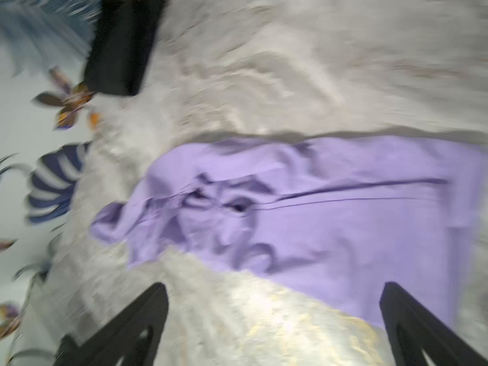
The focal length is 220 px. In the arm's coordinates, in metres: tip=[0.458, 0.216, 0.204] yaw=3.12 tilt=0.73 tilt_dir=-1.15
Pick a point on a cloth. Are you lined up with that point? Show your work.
Cloth: at (337, 216)
Spot straight below the gripper: (335, 243)
Gap right in the image ≈ 0.002 m
Gap up in the image ≈ 0.029 m
Image right, in the arm's axes = (cos(yaw), sin(yaw)) = (cos(3.12), sin(3.12)) = (-1.000, 0.022)
Image up, in the arm's axes = (-sin(yaw), cos(yaw)) = (-0.022, -1.000)
Move = gap right × image right + gap up × image up = 0.002 × (-1.000, 0.022) + 0.029 × (-0.022, -1.000) = (-0.003, -0.029) m
Goal = tip + move = (0.458, 0.216) + (-0.003, -0.029) = (0.455, 0.187) m
Distance to move = √((-0.003)² + (-0.029)²) = 0.029 m
Lined up (within 0.02 m)? 0.029 ≥ 0.02, so no
